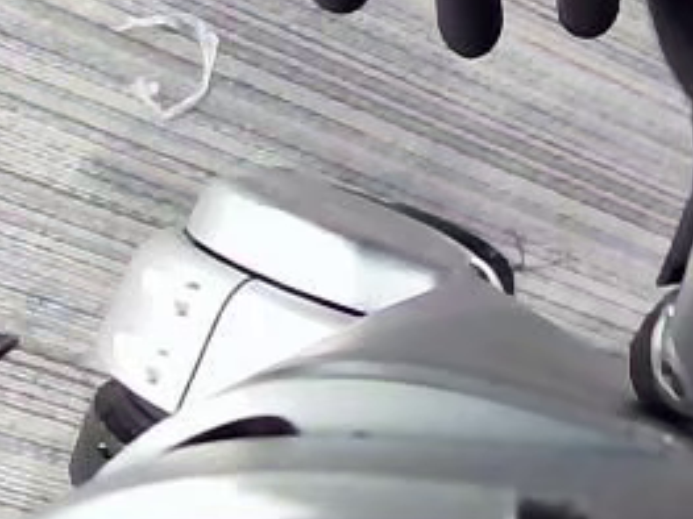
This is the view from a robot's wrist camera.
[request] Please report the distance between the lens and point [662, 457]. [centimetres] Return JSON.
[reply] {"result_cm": 7.2}
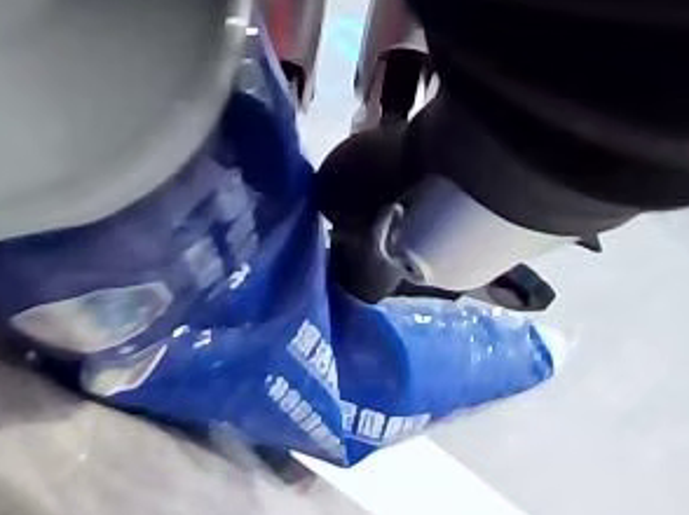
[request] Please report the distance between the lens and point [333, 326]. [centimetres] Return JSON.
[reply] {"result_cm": 12.8}
